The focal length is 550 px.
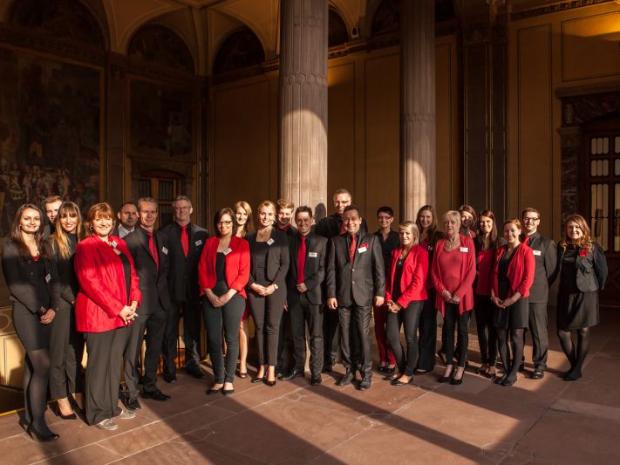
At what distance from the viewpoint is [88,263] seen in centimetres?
407

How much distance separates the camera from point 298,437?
3973mm

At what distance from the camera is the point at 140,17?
15.2 m

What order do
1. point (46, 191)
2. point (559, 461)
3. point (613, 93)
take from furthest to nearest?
point (46, 191)
point (613, 93)
point (559, 461)

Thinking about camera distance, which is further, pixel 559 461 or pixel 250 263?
pixel 250 263

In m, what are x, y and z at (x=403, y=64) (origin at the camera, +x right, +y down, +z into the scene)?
(1.65, -2.97, 9.66)

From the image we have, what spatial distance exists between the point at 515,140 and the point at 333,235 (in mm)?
6842

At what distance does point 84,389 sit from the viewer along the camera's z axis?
456cm

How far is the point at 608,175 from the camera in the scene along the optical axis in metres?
10.3

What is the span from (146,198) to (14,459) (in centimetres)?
239

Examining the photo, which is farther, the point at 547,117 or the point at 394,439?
the point at 547,117

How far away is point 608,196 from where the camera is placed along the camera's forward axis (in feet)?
33.8

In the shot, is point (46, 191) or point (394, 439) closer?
point (394, 439)

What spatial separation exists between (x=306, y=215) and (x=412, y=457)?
102 inches

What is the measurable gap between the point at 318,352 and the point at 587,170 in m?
7.75

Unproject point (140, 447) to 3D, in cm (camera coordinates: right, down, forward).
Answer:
(-117, 149, 382)

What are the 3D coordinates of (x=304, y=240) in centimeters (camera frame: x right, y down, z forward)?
(-5, 8, 548)

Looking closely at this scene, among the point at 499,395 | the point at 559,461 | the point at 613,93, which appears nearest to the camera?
the point at 559,461

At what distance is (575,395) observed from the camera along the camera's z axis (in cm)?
492

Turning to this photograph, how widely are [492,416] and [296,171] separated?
3178 millimetres

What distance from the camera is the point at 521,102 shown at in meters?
11.0

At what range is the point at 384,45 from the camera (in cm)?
1306

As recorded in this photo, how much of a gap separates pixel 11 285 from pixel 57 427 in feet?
3.84
